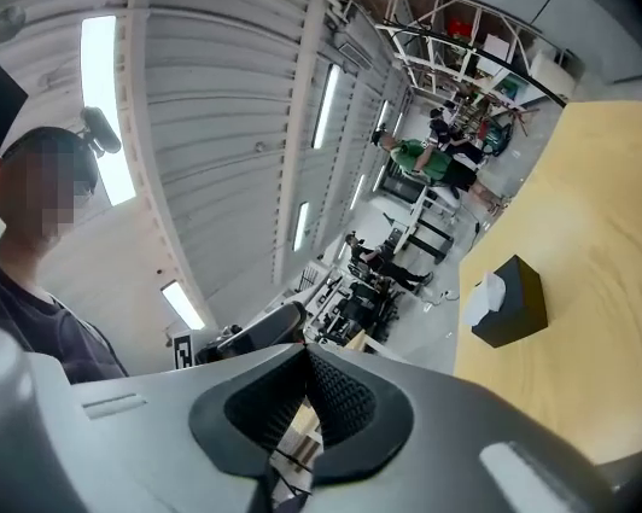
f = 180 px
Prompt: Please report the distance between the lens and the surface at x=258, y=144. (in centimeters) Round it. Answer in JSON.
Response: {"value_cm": 203}

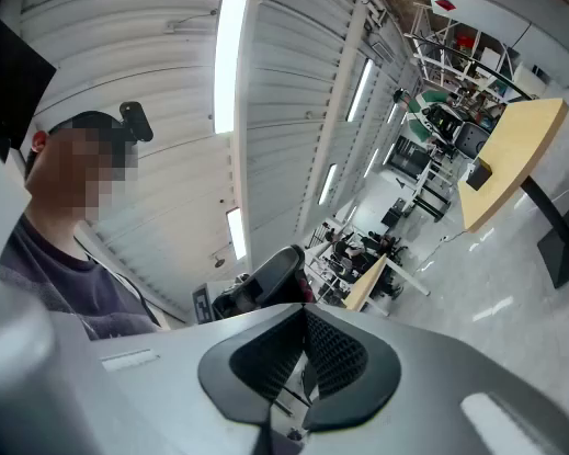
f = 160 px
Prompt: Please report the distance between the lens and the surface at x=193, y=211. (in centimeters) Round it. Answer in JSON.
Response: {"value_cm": 211}

